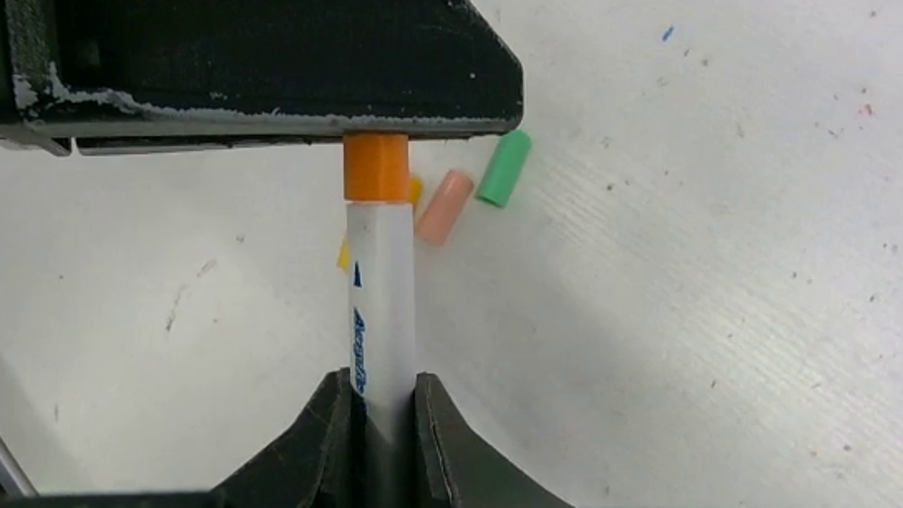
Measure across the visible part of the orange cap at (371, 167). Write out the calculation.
Actual size ≈ 1.1 cm
Opposite edges: (344, 167), (407, 167)
Size in pixels = 407 − 344 = 63 px
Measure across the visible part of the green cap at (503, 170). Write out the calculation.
Actual size ≈ 3.1 cm
Opposite edges: (490, 202), (521, 130)
Size in pixels = √((521 − 490)² + (202 − 130)²) = 78 px
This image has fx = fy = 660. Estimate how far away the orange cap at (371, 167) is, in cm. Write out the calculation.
Depth = focal length × actual size ÷ size in pixels = 660 × 1.1 ÷ 63 = 11.5 cm
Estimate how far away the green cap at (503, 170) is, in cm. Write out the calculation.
Depth = focal length × actual size ÷ size in pixels = 660 × 3.1 ÷ 78 = 26.2 cm
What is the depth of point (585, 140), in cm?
25.5
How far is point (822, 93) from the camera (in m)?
0.23
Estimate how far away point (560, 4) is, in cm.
26.6
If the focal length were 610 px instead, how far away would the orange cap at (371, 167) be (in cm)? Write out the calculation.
Depth = focal length × actual size ÷ size in pixels = 610 × 1.1 ÷ 63 = 10.7 cm
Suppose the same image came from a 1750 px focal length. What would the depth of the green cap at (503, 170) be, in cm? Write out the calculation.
Depth = focal length × actual size ÷ size in pixels = 1750 × 3.1 ÷ 78 = 69.6 cm
